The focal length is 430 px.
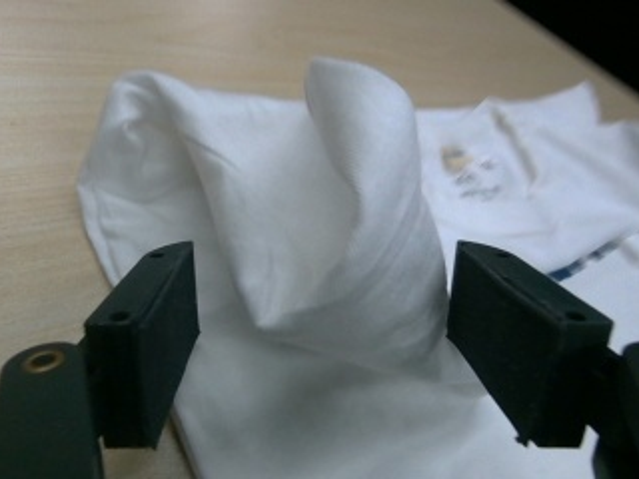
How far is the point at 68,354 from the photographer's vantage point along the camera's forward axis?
0.06 m

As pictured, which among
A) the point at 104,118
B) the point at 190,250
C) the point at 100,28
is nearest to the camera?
the point at 190,250

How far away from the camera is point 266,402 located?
0.09 metres

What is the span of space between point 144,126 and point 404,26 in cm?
30.4

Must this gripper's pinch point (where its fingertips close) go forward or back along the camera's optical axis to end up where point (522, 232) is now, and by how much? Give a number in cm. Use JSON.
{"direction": "forward", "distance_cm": 8.7}

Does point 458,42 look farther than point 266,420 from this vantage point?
Yes

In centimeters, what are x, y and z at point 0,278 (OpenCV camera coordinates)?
(-7.9, 1.0, 10.0)

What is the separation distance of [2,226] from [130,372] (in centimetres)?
7.6

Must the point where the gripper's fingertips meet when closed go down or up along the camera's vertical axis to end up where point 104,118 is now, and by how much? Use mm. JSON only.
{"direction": "up", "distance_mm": 38}

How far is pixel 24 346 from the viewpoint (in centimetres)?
9.4

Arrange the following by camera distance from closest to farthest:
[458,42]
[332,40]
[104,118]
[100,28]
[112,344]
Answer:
[112,344]
[104,118]
[100,28]
[332,40]
[458,42]

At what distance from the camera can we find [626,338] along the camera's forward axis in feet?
0.61

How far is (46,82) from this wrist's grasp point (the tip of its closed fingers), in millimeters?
125

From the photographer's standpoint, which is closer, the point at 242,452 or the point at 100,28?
the point at 242,452

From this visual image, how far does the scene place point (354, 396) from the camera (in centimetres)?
10.0

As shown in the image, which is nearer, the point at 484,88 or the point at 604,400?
the point at 604,400

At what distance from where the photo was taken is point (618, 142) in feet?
0.91

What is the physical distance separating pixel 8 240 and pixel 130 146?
0.04m

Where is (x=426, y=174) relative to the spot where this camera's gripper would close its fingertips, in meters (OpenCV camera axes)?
(0.046, -0.036, 0.090)

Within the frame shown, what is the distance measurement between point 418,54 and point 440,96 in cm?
6.0

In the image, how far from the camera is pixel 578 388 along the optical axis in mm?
70

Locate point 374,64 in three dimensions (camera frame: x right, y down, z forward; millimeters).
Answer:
(34, -108, 271)

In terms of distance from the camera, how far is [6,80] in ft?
0.47

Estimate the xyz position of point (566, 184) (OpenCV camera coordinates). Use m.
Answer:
(0.131, -0.029, 0.239)

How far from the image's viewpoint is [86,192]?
10.8cm

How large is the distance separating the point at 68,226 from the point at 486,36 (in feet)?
1.46

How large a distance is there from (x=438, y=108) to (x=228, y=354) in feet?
0.71
